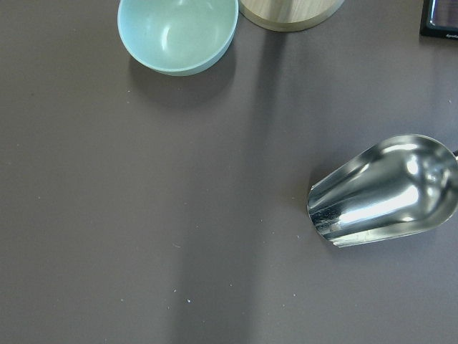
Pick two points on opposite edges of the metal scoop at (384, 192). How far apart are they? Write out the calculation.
Real size ≈ 9.7 cm
Opposite edges: (375, 146), (393, 238)
Apparent size = √((393 - 375)² + (238 - 146)²) = 94 px
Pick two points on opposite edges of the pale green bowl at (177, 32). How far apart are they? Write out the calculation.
Real size ≈ 12.5 cm
Opposite edges: (120, 37), (232, 37)
Apparent size = 232 - 120 = 112 px
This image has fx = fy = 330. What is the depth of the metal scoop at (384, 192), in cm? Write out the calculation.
Distance from the camera = focal length × real size / apparent size = 330 × 9.7 / 94 = 34.1 cm
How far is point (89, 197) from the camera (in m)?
0.404
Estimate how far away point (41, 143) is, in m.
0.421
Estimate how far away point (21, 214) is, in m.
0.411
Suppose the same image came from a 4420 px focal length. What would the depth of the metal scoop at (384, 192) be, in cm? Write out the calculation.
Distance from the camera = focal length × real size / apparent size = 4420 × 9.7 / 94 = 456.1 cm
